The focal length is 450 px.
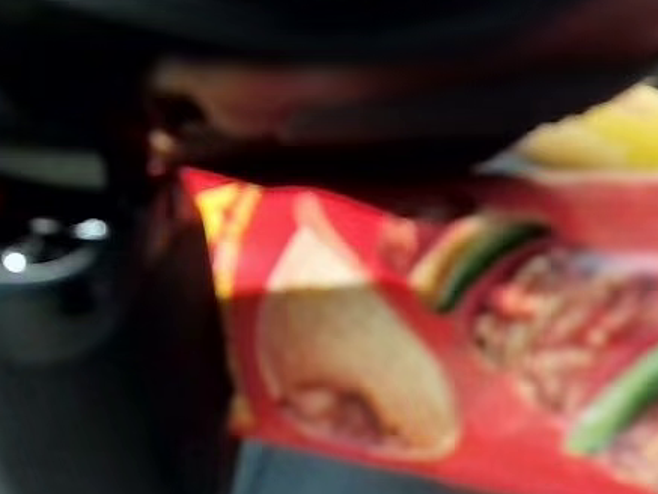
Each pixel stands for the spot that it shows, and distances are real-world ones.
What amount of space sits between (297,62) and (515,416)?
6.3cm

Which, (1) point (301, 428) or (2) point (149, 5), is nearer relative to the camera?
(2) point (149, 5)

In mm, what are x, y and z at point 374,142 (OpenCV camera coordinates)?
(7, -15, 67)

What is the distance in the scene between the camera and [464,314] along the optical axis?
0.243ft

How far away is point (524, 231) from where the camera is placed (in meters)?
0.071

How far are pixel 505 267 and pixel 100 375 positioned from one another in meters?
0.063

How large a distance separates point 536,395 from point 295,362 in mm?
42

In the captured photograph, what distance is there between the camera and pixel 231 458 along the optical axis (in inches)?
3.46

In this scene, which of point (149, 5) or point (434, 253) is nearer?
point (149, 5)

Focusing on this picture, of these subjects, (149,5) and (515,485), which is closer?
(149,5)

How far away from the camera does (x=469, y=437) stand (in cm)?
7.3

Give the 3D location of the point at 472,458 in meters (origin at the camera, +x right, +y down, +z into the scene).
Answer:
(0.024, 0.036, 0.073)

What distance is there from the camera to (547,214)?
7.1 cm

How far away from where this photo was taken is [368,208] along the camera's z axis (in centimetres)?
8.1

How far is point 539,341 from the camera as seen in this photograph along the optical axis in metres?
0.070

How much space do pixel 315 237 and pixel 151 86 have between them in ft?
0.119

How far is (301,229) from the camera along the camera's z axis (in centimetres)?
8.3

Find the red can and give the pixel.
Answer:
(554,356)
